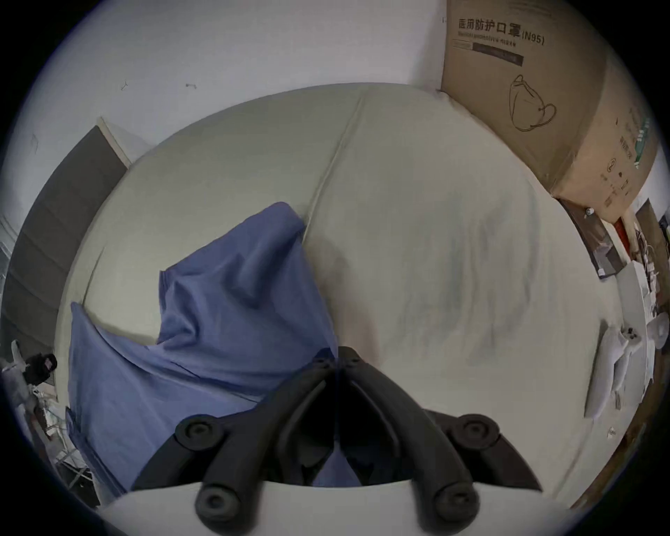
How far does point (x=172, y=367) lie from the point of view of this shot?
138 mm

How far does point (x=394, y=347) lie from the point of view of this shot?
125 mm

How far does point (x=472, y=138) lie from the point of view of this shot?
253 mm

How far does point (x=474, y=180) lie from the point of view of this shot?
196 mm

How far does point (x=439, y=109) lie from the point of view of this shot?
325 mm

How far does point (x=282, y=440) lie from the point of view of this shot?
43 mm

From this vantage point, how far off is point (x=188, y=191)?
245 mm

Estimate the real-world distance between point (x=474, y=180) and point (x=394, y=347).
226 mm

